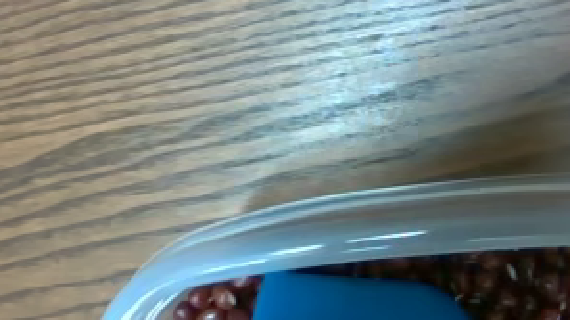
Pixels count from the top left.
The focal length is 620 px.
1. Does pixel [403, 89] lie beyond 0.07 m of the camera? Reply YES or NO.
YES
